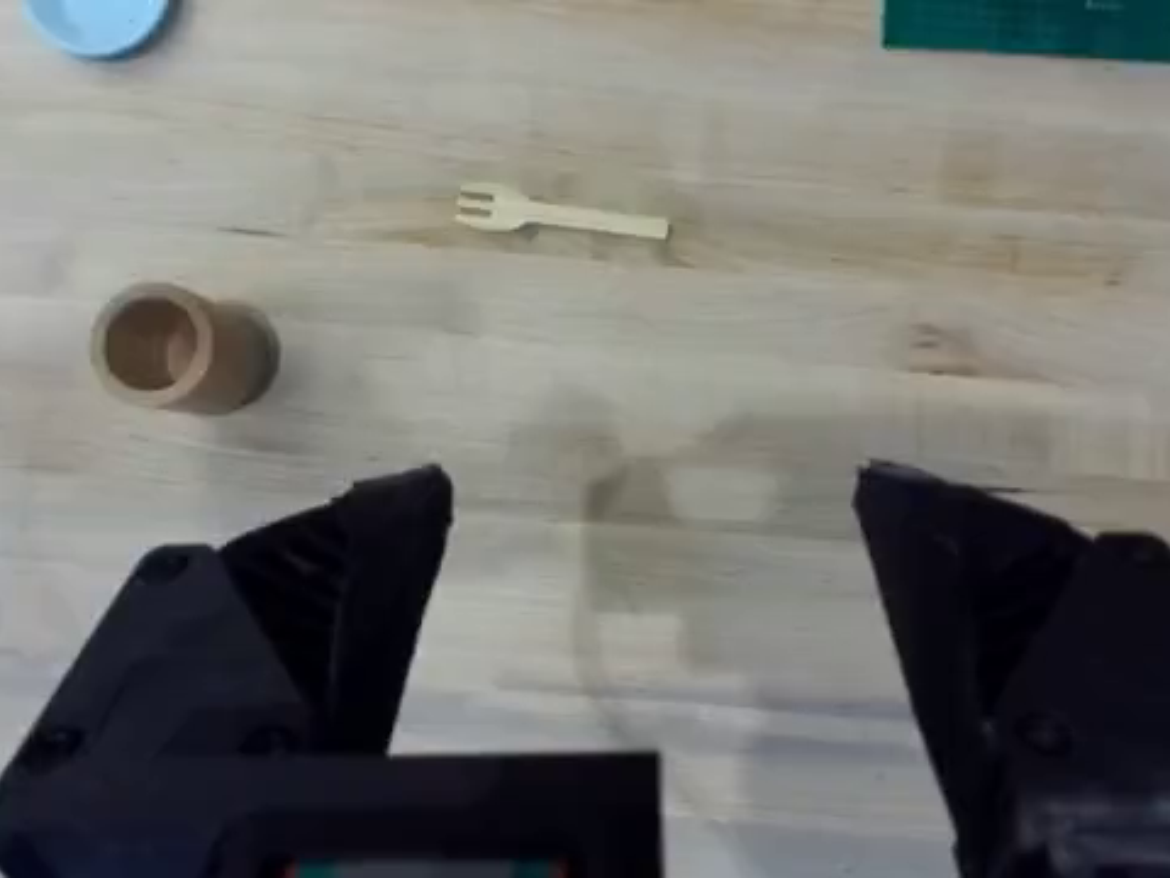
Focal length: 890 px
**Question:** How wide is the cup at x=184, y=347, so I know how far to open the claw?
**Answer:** 5.5 cm.

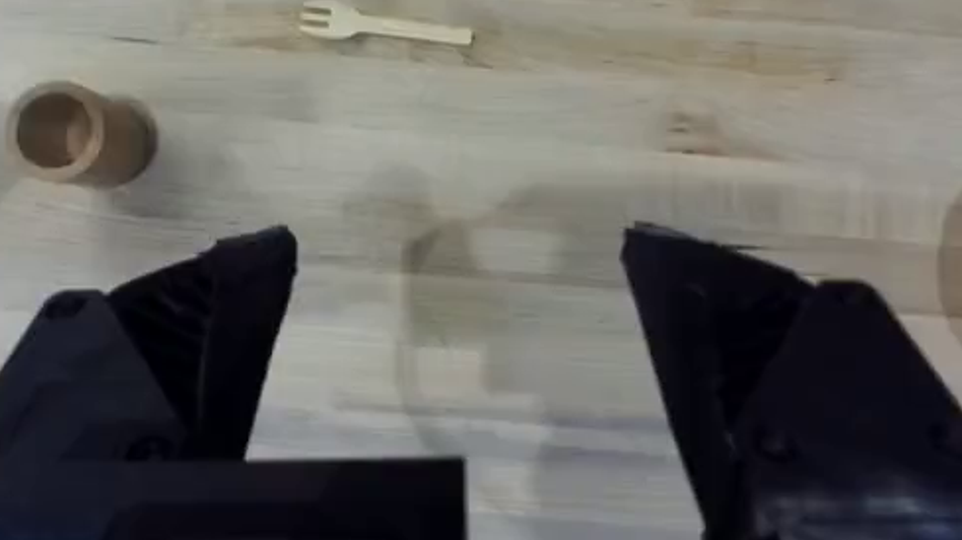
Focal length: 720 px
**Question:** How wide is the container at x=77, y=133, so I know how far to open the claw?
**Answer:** 5.5 cm.

